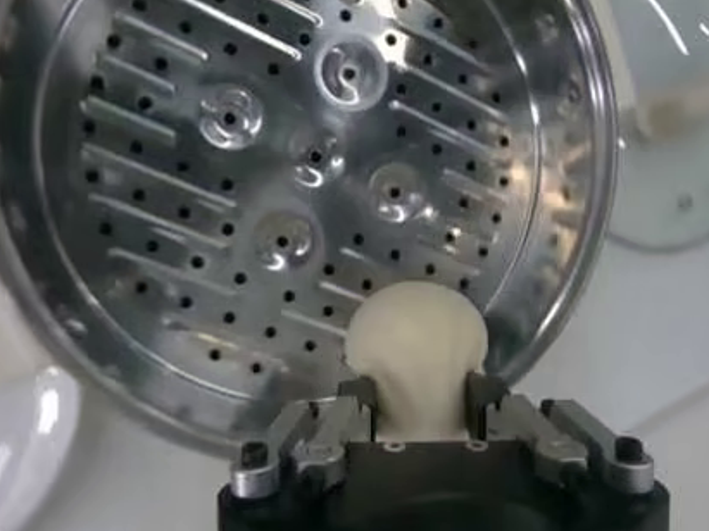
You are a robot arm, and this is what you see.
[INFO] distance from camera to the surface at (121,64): 30.3 cm.
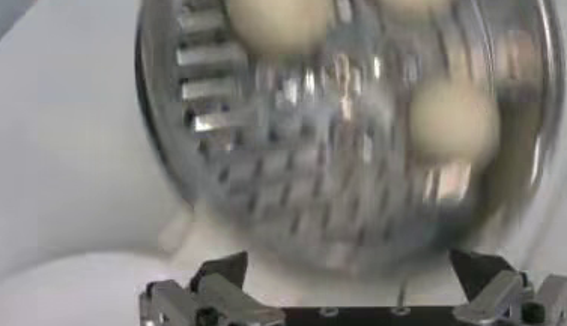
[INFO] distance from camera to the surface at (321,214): 37.0 cm.
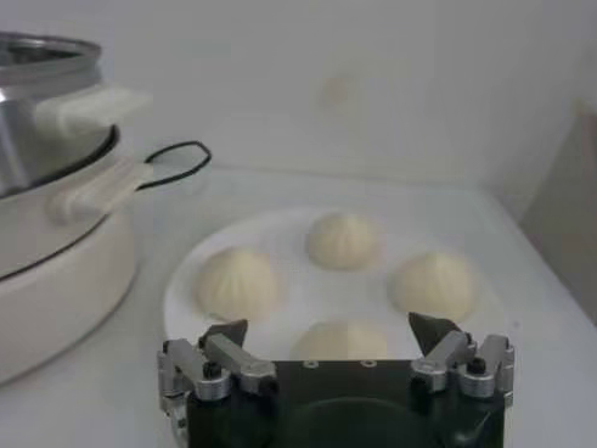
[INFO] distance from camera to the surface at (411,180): 67.3 cm.
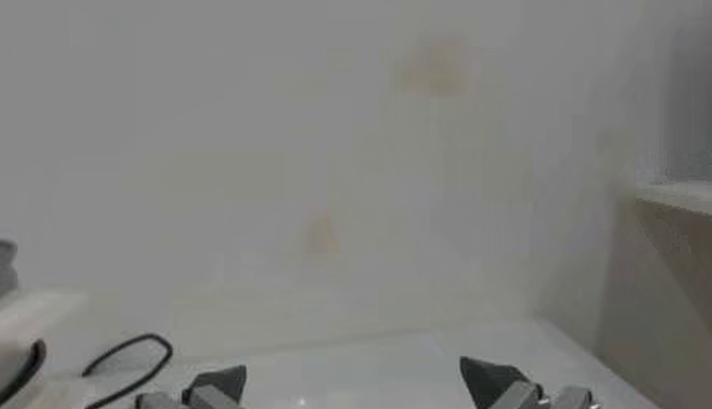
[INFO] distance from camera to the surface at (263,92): 63.1 cm.
